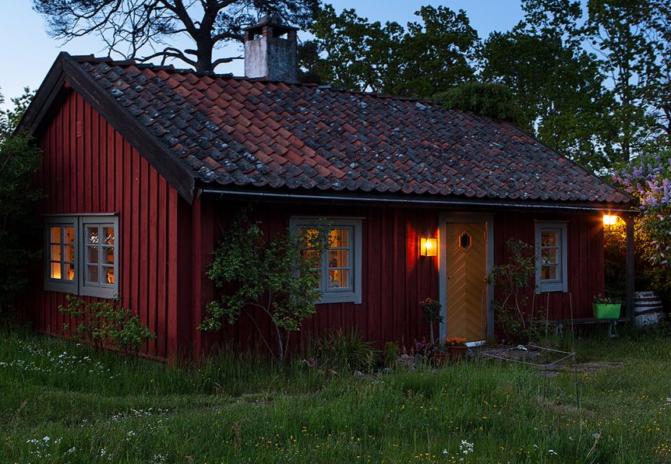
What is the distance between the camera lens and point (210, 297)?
1030 cm

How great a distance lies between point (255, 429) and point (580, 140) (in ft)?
78.9

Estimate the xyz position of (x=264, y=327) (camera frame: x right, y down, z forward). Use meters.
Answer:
(-0.95, 1.28, 10.92)

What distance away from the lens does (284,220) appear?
11.0 meters

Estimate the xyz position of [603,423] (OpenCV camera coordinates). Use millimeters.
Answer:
(2309, 1653, 7161)

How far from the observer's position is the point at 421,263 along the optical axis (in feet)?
41.5

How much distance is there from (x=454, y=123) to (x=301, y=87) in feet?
10.3

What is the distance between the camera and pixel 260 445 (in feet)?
20.7

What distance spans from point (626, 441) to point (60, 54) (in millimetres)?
9980

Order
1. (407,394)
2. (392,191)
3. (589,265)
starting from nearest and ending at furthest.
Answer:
(407,394)
(392,191)
(589,265)

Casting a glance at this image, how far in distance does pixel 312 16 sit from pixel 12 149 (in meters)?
15.3

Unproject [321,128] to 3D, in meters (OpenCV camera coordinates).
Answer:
(-0.23, -1.68, 13.03)

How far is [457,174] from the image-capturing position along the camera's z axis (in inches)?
510

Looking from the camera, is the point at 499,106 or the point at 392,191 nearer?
the point at 392,191

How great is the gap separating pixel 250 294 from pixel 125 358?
1.99 meters

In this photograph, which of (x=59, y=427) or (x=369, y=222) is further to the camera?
(x=369, y=222)

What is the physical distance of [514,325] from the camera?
13.4m

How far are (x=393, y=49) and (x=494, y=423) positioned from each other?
25.2 m

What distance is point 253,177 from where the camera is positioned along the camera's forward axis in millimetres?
10222

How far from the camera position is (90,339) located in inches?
467

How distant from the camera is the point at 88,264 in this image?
12.3 m

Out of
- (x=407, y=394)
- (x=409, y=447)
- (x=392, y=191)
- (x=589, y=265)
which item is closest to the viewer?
(x=409, y=447)

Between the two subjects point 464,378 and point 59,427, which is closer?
point 59,427
